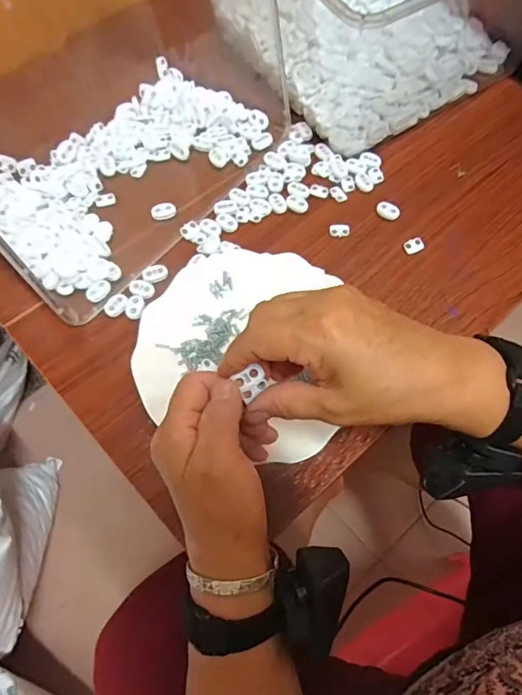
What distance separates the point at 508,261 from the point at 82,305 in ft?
1.284

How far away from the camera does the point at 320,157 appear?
49.9 centimetres

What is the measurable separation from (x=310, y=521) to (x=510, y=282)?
370mm

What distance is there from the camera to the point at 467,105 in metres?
0.522

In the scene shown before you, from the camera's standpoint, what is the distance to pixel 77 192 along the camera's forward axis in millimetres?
485

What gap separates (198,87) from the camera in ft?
1.747

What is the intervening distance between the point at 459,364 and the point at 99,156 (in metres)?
0.411

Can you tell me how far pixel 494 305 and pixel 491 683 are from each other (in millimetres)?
302

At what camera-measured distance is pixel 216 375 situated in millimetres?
290

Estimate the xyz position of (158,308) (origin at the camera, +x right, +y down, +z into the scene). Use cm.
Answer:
(-8.3, -2.9, 40.5)

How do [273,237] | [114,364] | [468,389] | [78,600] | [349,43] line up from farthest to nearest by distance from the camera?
1. [78,600]
2. [349,43]
3. [273,237]
4. [114,364]
5. [468,389]

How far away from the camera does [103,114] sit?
527mm

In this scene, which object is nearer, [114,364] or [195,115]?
[114,364]

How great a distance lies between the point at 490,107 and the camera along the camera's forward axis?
1.696ft

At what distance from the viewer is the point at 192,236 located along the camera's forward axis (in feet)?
1.509

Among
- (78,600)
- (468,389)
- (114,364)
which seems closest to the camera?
(468,389)

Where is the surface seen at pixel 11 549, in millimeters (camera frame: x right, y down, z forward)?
(-345, 284, 660)

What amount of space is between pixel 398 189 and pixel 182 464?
1.179ft

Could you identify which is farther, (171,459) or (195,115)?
(195,115)

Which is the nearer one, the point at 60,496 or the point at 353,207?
the point at 353,207

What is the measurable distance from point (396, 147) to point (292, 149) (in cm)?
10.6

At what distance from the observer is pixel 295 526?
0.564 metres

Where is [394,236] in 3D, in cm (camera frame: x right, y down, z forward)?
(12.8, -10.4, 45.5)
